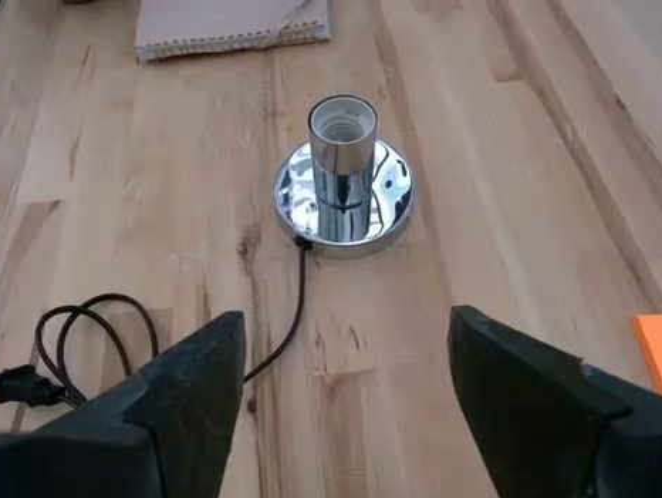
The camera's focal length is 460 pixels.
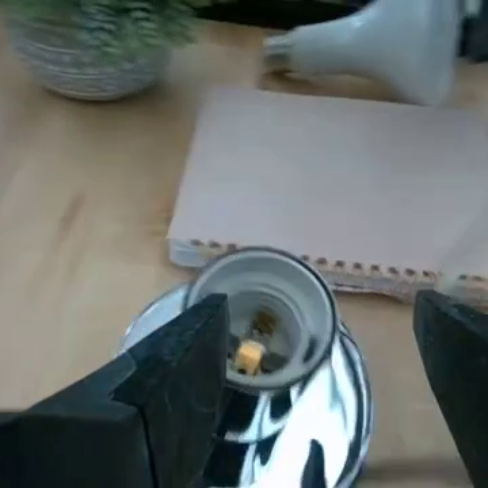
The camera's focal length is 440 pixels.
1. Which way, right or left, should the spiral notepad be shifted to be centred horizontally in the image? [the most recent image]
left
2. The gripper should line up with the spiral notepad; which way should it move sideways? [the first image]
left
